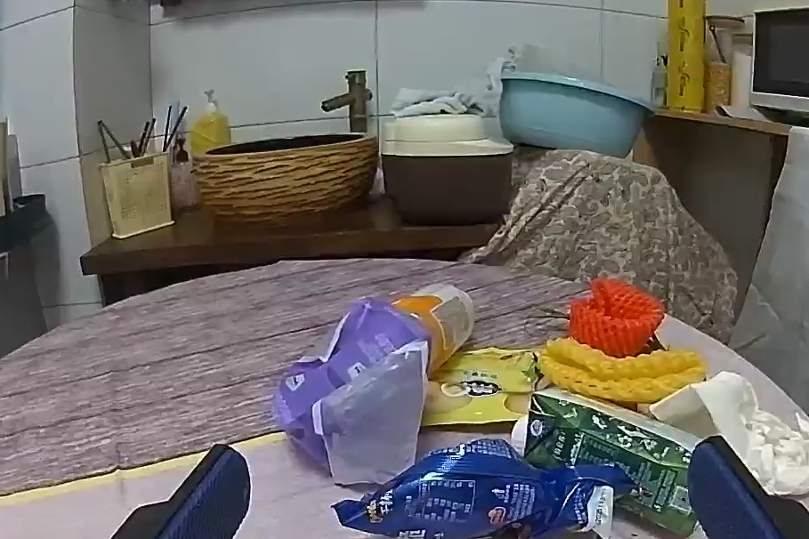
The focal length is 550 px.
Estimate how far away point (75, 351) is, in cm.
46.0
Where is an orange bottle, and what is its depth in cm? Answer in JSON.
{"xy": [440, 315], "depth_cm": 41.1}
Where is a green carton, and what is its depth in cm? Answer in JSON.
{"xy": [610, 449], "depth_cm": 28.7}
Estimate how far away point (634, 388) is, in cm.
31.0
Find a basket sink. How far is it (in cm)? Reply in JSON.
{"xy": [284, 172], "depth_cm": 89.7}
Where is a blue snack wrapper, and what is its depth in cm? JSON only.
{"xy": [476, 499], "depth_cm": 23.9}
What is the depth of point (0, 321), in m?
0.715
